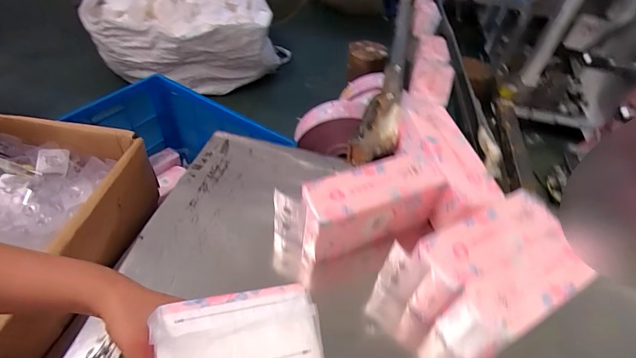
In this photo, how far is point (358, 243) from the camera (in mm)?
666

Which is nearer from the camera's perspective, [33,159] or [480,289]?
[480,289]

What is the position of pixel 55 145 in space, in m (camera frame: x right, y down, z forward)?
(-0.560, -0.071, 0.760)

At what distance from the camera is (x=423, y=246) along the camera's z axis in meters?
0.54

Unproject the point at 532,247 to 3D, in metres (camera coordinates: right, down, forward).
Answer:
(0.335, 0.108, 0.557)

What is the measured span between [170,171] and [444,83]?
1.34 meters

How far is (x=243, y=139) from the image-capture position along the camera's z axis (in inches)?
33.66

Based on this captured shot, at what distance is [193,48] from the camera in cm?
211.4

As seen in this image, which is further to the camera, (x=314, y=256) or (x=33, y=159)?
(x=33, y=159)

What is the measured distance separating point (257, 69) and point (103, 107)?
977mm

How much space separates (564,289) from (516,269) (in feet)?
0.20

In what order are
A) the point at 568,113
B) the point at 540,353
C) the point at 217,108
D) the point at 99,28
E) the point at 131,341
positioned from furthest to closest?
1. the point at 568,113
2. the point at 99,28
3. the point at 217,108
4. the point at 540,353
5. the point at 131,341

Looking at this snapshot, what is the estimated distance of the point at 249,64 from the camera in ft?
7.48

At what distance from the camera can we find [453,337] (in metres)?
0.53

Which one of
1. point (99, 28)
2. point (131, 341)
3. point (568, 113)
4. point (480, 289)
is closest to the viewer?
point (131, 341)

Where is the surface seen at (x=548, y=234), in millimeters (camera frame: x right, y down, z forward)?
(374, 91, 577)

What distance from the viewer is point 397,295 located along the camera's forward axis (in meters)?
0.62

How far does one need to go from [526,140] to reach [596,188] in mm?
731

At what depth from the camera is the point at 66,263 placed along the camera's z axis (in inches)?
13.65

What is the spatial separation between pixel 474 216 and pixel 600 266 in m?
1.38

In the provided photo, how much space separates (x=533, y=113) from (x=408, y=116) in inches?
76.29

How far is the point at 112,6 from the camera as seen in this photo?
2283mm
